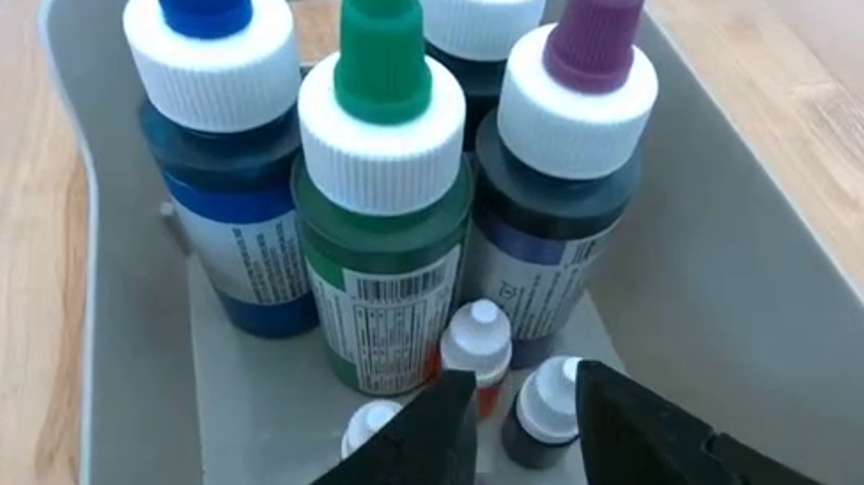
Say someone nudges the white cap @ (569,130) straight toward the middle of the picture. Would it slide right or left? Answer in JSON.

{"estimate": "left"}

A curtain is raised over the photo from its bottom edge. Which of the small white-capped bottle @ (478,333) or the white cap @ (569,130) gets covered first? Answer in JSON.

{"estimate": "the small white-capped bottle"}

